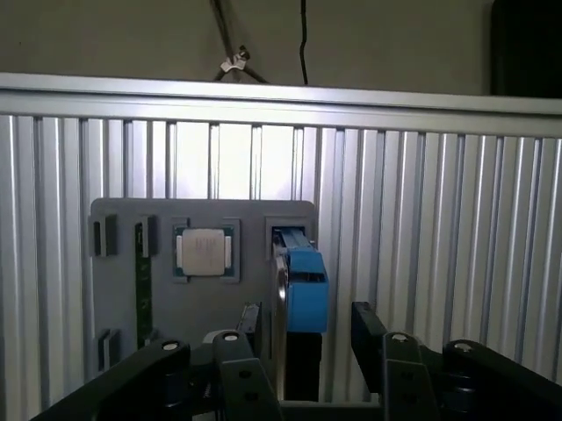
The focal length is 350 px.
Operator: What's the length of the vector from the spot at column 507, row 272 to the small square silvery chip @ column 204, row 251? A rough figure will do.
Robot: 304 mm
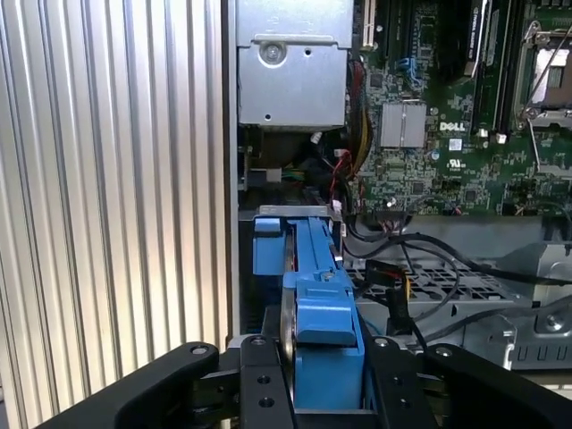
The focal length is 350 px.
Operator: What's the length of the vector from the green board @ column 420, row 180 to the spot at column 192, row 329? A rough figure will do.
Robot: 307 mm
